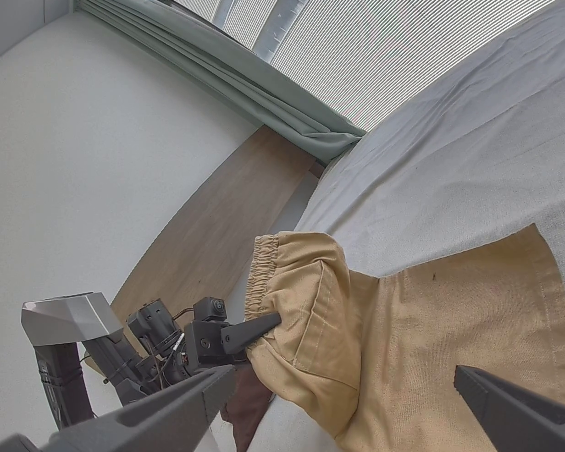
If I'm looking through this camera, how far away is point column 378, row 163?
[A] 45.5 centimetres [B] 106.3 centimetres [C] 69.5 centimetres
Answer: C
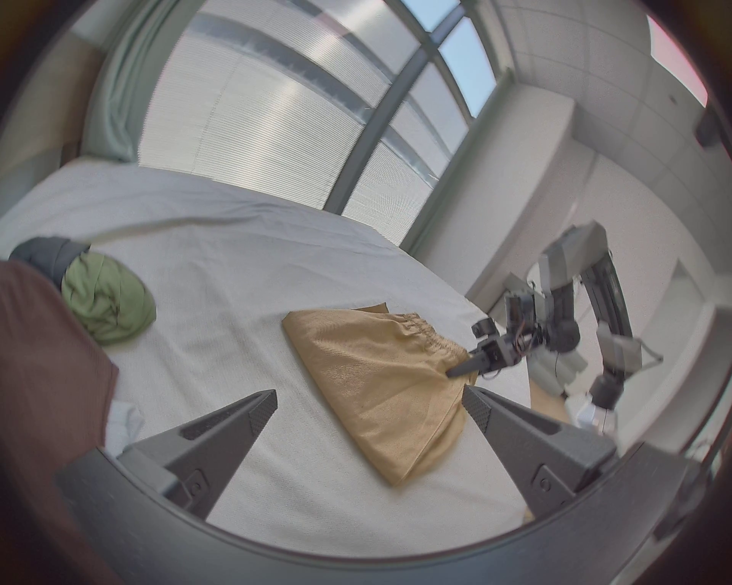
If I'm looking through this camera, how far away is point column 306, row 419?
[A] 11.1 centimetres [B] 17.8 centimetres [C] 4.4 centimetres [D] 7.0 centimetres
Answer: B
